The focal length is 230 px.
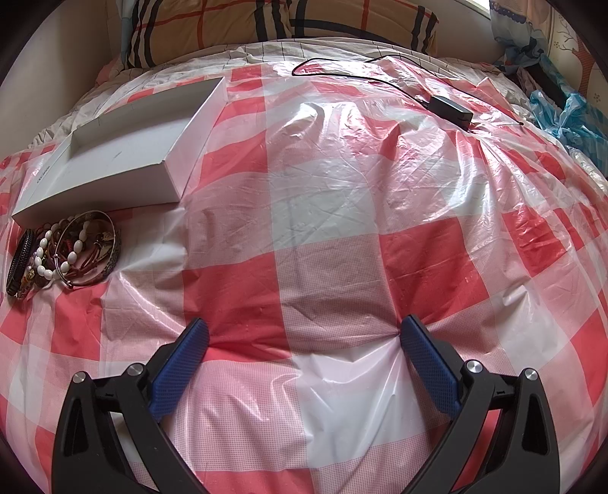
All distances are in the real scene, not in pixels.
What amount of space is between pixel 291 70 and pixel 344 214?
39.3 centimetres

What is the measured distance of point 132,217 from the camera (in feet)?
0.457

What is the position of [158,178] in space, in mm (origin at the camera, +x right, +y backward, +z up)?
(-95, -125, 50)

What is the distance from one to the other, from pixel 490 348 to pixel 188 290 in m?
0.158

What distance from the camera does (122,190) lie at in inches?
4.95

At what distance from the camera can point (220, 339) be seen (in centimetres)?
9.8

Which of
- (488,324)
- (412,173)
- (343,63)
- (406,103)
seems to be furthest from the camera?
(343,63)

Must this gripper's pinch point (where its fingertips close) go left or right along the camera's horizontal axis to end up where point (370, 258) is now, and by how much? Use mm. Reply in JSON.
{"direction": "right", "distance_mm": 31}

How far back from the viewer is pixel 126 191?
0.417 feet

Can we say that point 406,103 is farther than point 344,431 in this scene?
Yes

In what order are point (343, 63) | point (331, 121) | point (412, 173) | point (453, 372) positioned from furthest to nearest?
point (343, 63), point (331, 121), point (412, 173), point (453, 372)

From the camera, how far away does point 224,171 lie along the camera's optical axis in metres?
0.148

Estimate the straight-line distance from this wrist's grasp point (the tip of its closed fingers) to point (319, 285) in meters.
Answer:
0.033

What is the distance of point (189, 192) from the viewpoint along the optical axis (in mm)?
146

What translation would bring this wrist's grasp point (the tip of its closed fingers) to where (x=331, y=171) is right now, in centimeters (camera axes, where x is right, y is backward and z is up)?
(1.4, -0.5, 8.7)

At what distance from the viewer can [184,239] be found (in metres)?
0.121

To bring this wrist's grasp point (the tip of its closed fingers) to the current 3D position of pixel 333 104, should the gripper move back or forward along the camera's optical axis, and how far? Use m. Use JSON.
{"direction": "forward", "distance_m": 0.045}

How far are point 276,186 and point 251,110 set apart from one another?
13.8 centimetres

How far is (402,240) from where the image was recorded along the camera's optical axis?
0.117 m

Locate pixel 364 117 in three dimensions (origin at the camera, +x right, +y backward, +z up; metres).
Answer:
(0.049, -0.166, 0.115)

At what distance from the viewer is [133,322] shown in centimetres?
9.3

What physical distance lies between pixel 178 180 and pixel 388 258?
0.142 meters

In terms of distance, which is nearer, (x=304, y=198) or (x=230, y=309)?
(x=230, y=309)

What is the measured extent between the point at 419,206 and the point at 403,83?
0.362m

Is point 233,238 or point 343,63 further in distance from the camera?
point 343,63

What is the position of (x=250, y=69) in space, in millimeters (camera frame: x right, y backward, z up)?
(-106, -338, 359)

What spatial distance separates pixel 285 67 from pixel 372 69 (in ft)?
0.569
